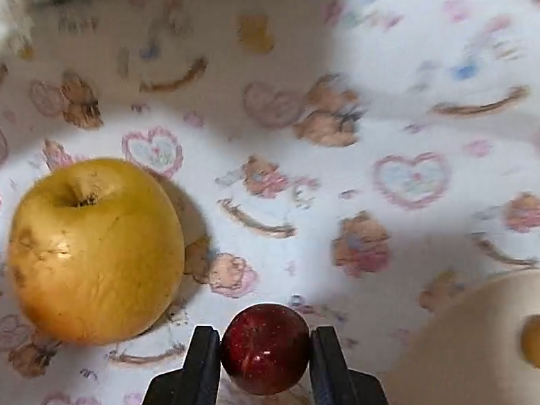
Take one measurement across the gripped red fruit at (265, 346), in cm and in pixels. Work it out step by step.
Actual size ≈ 2.6 cm
Edge pixels: (265, 303), (265, 394)
Size in pixels = 394 − 303 = 91 px
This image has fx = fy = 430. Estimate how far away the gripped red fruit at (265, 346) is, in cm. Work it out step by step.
Depth = focal length × actual size / size in pixels = 430 × 2.6 / 91 = 12.3 cm
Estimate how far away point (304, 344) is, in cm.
11.6
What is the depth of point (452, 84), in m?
0.149
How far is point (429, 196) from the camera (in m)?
0.190
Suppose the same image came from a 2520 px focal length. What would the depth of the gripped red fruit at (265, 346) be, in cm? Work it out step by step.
Depth = focal length × actual size / size in pixels = 2520 × 2.6 / 91 = 72.0 cm
